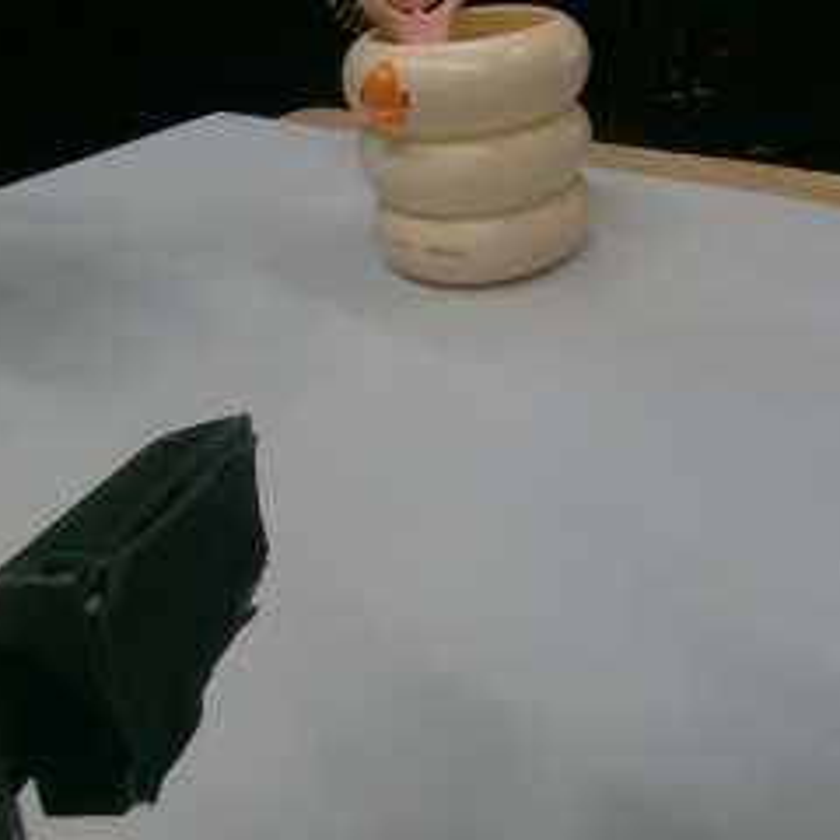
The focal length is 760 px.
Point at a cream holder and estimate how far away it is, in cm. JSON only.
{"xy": [477, 138], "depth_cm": 29.7}
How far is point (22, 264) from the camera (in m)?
0.411
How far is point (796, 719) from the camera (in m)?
0.162
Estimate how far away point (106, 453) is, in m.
0.264
